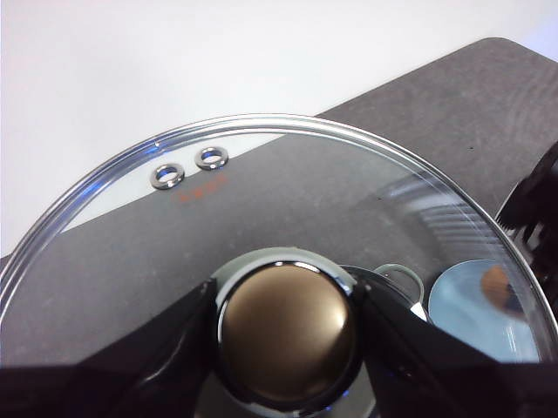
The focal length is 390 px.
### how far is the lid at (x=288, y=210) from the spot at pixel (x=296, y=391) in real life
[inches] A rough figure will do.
26 in.

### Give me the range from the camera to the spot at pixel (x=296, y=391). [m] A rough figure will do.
0.10 m.

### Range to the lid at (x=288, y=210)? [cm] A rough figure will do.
76 cm.

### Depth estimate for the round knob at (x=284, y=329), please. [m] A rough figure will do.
0.11 m.

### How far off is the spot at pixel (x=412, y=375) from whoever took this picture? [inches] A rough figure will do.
3 in.

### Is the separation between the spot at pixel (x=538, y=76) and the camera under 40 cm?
No.

